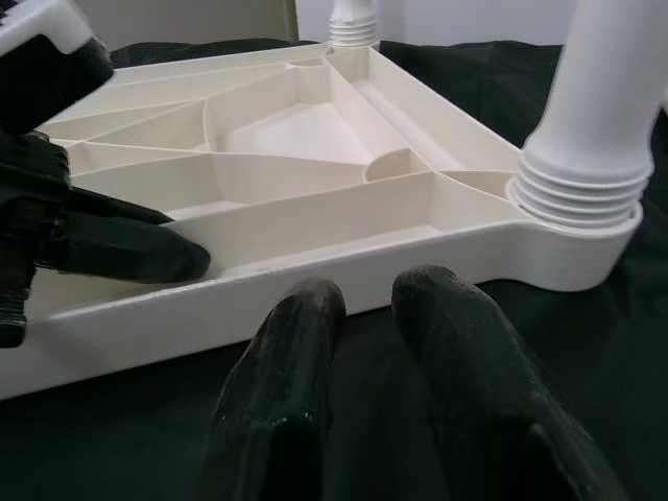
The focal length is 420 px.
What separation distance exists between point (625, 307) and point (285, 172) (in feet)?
0.566

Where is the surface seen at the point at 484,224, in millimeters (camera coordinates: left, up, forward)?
(-60, 8, 167)

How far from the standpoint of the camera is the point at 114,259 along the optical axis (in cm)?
15.3

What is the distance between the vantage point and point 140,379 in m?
0.163

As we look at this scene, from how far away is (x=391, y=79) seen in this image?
0.362 m

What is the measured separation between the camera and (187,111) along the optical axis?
0.296 m

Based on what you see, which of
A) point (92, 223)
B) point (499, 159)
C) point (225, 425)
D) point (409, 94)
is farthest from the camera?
point (409, 94)

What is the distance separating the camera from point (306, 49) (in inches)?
16.17

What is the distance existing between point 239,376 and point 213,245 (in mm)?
136

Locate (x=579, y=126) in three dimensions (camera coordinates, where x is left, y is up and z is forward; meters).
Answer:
(-0.090, 0.043, 0.154)

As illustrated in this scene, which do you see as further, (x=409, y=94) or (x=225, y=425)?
(x=409, y=94)

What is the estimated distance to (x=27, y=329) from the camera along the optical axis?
13.9cm

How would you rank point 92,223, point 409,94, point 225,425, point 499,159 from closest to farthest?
point 225,425 → point 92,223 → point 499,159 → point 409,94

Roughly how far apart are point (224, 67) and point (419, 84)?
7.00 inches

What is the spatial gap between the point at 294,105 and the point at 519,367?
13.80 inches

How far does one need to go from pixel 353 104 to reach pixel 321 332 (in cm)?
28.2

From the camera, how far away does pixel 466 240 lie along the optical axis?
0.170 metres

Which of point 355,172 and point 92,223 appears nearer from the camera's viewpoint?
point 92,223

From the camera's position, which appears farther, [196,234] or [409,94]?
[409,94]

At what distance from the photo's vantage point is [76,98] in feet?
0.443

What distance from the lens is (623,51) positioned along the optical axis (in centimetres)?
13.5

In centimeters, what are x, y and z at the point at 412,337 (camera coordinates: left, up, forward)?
(-1.7, -1.9, 8.9)

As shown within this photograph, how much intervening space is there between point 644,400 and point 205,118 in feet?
0.928
